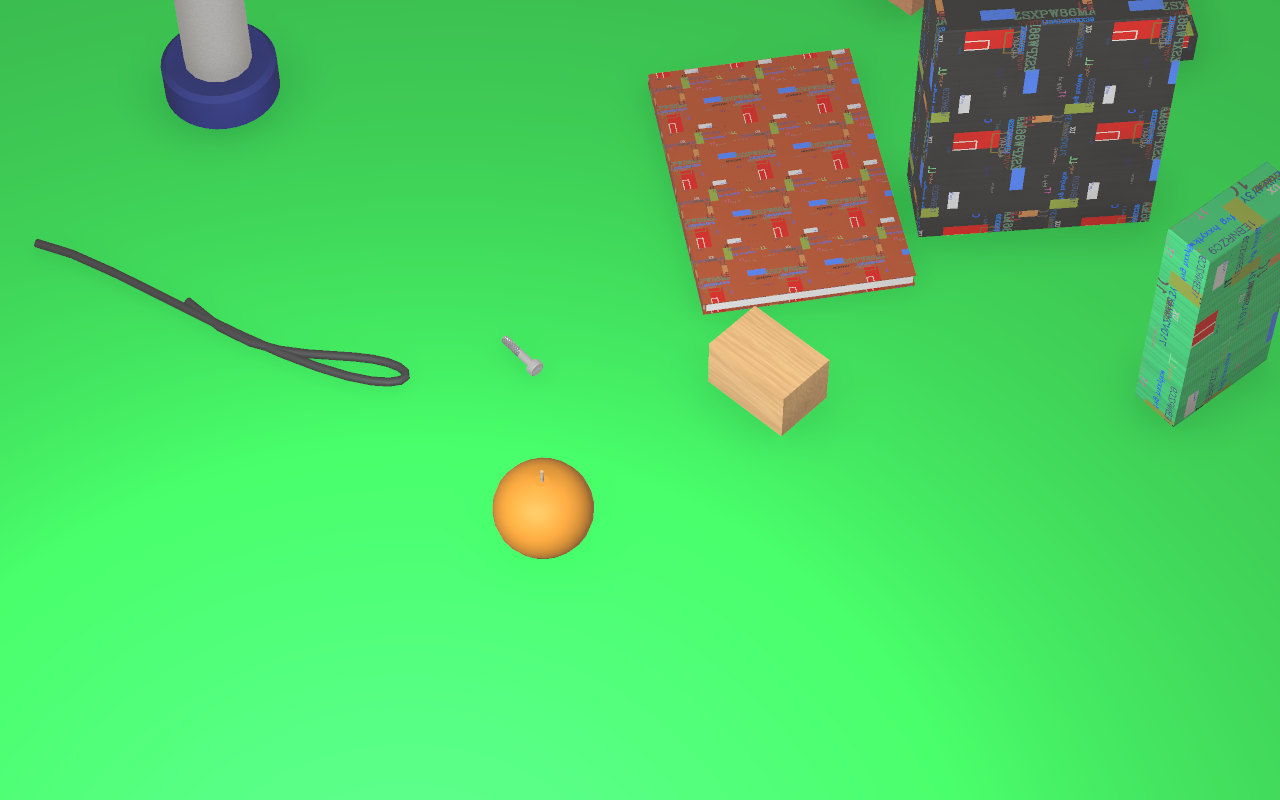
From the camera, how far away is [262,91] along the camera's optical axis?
89.78 inches

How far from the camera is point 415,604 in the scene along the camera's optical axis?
6.700 feet

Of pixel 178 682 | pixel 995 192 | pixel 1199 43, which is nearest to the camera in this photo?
pixel 178 682

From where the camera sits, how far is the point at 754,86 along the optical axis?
90.63 inches

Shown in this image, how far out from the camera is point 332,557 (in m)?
2.06

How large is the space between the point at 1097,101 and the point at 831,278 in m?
0.22

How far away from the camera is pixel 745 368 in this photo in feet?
6.91

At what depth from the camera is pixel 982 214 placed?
7.265 feet

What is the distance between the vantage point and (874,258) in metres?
2.20

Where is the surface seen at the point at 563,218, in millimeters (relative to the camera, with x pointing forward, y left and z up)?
(2241, 54, 129)

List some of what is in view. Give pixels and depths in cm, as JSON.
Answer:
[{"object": "block", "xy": [768, 370], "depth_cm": 210.5}, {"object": "book", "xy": [779, 181], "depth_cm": 224.6}]

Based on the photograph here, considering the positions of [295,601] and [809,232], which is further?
[809,232]

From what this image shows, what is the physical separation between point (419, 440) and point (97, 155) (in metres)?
0.35

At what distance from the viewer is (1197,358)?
2076mm

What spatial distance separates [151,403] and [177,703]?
242 mm

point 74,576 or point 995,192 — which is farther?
point 995,192

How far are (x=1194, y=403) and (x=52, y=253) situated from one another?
802 mm

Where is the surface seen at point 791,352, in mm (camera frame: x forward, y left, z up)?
(2114, -102, 32)
